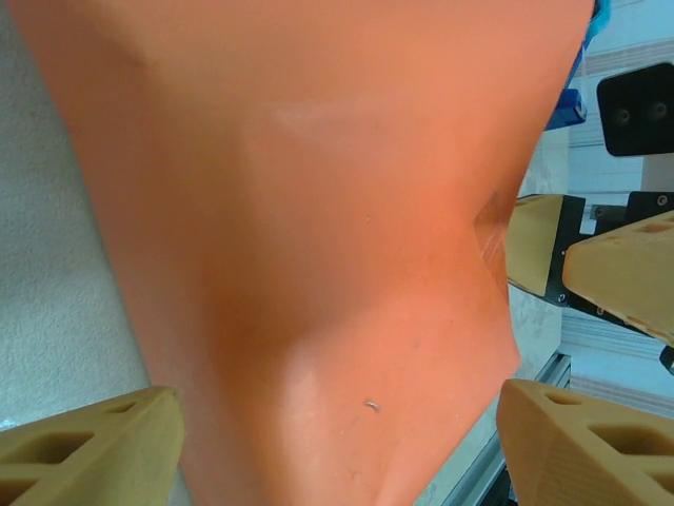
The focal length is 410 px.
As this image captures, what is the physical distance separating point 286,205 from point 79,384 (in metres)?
0.09

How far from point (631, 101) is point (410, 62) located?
6.27 inches

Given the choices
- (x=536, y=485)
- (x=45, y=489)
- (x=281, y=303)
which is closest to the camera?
(x=45, y=489)

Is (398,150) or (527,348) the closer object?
(398,150)

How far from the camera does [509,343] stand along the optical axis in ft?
0.64

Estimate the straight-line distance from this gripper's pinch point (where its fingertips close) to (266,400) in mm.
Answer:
19

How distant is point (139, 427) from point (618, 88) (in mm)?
251

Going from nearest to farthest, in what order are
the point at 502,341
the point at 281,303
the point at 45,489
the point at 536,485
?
the point at 45,489 → the point at 536,485 → the point at 281,303 → the point at 502,341

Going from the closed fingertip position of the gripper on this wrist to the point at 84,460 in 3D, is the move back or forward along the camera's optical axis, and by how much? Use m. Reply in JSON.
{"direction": "back", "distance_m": 0.032}

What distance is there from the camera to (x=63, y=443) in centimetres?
7.2

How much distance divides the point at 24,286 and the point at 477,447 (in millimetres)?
408

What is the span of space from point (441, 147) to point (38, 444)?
12.1 cm

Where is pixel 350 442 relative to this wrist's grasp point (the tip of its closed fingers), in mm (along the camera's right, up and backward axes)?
(4, -20, -22)

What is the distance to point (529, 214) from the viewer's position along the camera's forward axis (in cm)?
22.0

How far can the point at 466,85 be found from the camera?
12.7 cm

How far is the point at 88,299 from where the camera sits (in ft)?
0.42

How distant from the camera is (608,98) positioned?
0.693 ft

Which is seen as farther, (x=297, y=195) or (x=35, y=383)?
(x=35, y=383)

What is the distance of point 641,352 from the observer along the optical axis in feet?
2.09

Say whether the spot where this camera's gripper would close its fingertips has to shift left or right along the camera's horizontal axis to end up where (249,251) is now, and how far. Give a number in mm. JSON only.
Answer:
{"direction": "left", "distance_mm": 20}

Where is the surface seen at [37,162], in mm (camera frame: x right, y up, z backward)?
(-84, 25, -115)

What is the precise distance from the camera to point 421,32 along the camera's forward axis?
0.363 ft

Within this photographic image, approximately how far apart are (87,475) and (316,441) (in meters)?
0.06

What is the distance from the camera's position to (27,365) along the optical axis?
11.7 cm

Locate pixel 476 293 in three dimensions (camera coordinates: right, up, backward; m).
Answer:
(0.057, -0.017, -0.163)

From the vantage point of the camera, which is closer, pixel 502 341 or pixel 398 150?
pixel 398 150

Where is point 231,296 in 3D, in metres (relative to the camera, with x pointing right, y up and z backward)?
(-0.024, -0.011, -0.096)
